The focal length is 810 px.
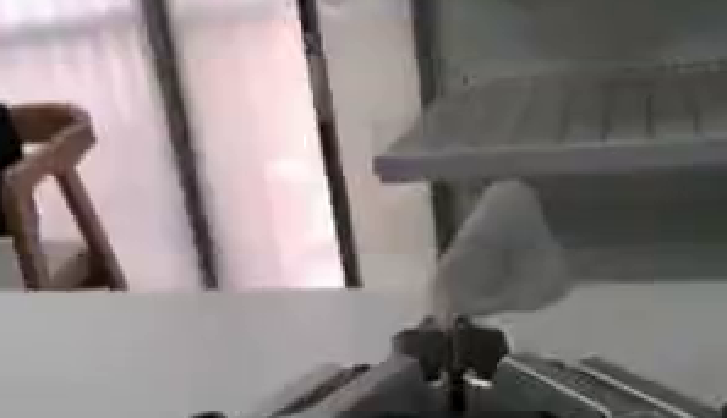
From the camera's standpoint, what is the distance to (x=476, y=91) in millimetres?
1359

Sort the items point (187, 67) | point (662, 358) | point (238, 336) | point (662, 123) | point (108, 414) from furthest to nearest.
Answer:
1. point (187, 67)
2. point (662, 123)
3. point (238, 336)
4. point (108, 414)
5. point (662, 358)

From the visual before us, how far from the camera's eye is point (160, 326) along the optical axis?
0.55 meters

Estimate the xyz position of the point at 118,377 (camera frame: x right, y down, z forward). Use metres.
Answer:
(-0.143, 0.099, 0.494)

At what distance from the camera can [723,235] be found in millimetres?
1310

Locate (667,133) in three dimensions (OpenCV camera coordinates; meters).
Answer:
(0.377, -0.094, 0.975)

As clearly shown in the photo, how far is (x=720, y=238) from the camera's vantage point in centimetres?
131.4

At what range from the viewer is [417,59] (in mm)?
1425

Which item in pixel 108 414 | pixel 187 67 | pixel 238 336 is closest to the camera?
pixel 108 414

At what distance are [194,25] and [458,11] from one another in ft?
2.33

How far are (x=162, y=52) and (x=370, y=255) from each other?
2.865 feet

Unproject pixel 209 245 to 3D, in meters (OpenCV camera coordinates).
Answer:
(-0.369, 0.087, 2.009)

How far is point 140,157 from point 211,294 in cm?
148.8

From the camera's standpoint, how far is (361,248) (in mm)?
1189

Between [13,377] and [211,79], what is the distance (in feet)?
4.61

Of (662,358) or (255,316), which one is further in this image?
(255,316)

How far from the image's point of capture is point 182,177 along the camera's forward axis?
195.0cm

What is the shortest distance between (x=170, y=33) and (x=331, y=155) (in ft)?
3.27

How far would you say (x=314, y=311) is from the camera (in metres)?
0.54

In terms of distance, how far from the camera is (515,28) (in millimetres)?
1353

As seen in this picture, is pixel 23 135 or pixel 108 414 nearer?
pixel 108 414

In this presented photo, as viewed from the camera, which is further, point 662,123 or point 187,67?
point 187,67

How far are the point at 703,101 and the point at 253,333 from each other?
79.9 centimetres
